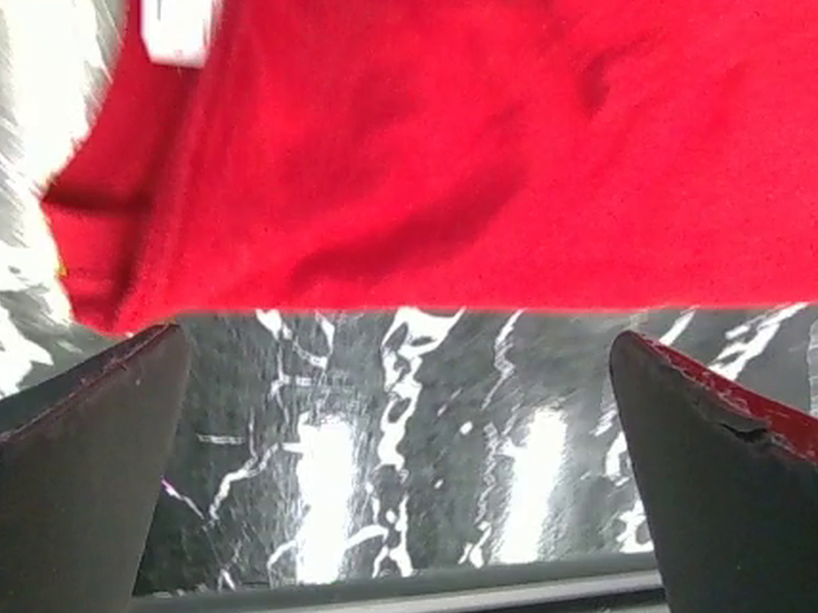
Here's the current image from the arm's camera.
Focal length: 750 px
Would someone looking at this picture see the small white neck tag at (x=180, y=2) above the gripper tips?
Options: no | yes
yes
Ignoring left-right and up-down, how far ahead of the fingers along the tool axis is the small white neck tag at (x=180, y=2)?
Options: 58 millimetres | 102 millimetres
102 millimetres
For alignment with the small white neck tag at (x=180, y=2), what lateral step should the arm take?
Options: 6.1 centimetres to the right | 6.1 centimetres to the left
6.1 centimetres to the left
